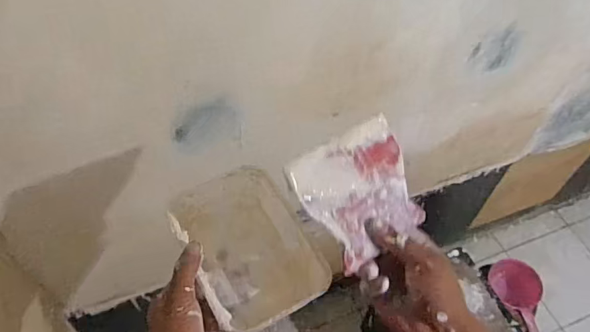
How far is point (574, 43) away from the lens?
95.8 centimetres

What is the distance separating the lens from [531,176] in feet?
5.320

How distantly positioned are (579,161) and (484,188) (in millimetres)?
432

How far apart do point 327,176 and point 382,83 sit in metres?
0.443

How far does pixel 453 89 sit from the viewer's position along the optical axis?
0.891 metres

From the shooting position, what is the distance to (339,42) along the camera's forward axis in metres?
0.733

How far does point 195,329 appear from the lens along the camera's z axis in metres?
0.426

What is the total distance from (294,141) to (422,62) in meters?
0.253

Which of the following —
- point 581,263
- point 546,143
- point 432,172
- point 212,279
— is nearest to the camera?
point 212,279

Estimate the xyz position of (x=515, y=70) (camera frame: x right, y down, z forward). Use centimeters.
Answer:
(45.2, -19.5, 97.2)

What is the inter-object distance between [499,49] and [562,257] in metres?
1.097

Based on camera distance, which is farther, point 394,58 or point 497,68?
point 497,68

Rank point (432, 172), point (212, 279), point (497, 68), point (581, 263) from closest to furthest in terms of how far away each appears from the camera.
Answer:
point (212, 279), point (497, 68), point (432, 172), point (581, 263)

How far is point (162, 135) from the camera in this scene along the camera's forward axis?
78.4 cm

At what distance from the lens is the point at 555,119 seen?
1.239m

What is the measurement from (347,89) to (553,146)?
0.872 m

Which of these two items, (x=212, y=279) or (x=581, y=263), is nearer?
(x=212, y=279)

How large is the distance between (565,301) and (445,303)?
144.2 centimetres

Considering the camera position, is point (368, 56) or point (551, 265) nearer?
point (368, 56)

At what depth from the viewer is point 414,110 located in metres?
0.889

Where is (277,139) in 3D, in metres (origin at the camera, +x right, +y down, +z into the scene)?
(-0.030, -0.046, 0.811)

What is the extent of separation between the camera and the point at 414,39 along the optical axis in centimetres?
74.9

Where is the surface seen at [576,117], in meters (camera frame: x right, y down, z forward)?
(0.757, -0.130, 1.279)
